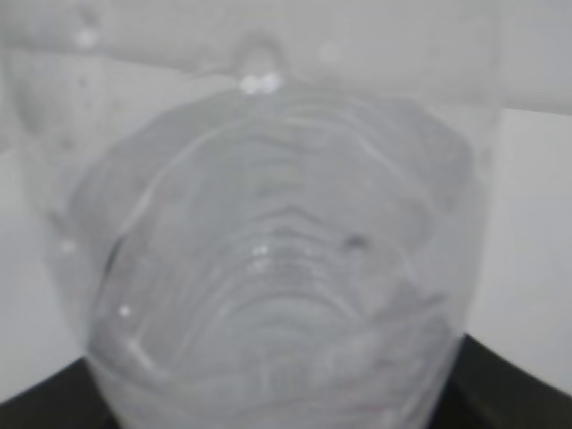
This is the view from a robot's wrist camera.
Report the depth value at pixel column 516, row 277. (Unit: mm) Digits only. 235
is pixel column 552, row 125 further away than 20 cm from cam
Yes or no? Yes
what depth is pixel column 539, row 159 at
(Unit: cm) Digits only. 31.4
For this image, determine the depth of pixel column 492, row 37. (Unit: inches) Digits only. 13.9
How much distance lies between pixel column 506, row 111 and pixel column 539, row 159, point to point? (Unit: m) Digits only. 0.072
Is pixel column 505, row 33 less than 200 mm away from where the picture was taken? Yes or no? No
